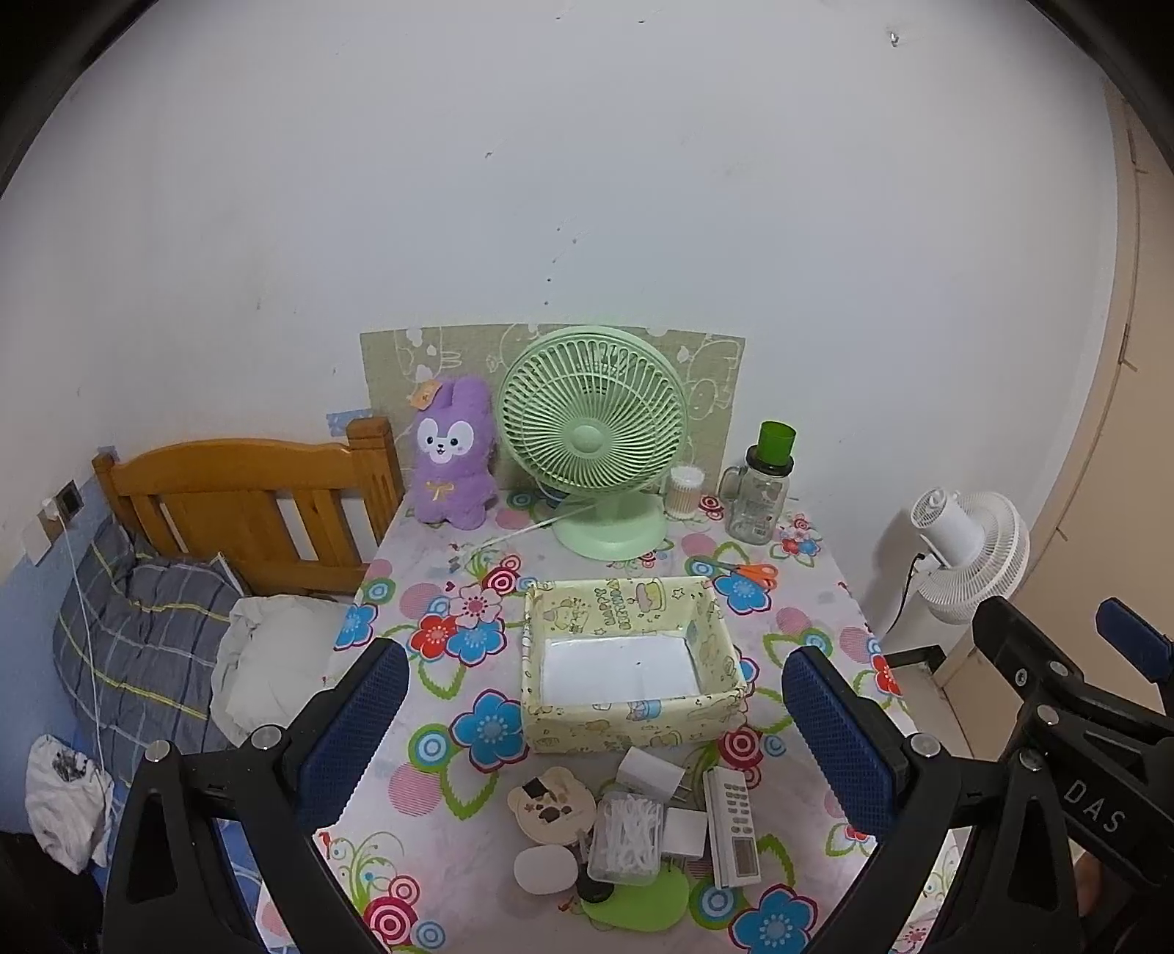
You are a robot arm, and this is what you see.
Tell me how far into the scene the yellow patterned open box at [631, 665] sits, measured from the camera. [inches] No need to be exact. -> I'd estimate 19 in.
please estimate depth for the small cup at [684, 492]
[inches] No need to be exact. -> 28 in from the camera.
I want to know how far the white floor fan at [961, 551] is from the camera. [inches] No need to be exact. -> 26 in, roughly.
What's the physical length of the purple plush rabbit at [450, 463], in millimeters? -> Roughly 225 mm.
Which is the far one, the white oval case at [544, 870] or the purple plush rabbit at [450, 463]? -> The purple plush rabbit, it's more distant.
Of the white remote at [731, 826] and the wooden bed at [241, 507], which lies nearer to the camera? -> The white remote is in front.
